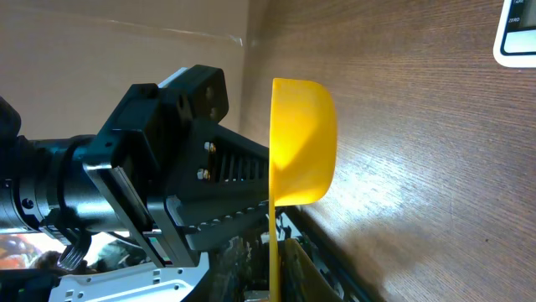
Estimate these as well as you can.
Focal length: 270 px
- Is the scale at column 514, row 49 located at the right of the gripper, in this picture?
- Yes
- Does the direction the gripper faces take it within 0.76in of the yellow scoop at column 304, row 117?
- No
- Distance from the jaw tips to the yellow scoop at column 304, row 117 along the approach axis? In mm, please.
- The yellow scoop at column 304, row 117 is 31mm ahead.
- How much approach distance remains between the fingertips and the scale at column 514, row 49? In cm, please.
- The scale at column 514, row 49: 11.4cm.
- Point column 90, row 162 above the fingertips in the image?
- Yes.
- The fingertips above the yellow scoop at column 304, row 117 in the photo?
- No.
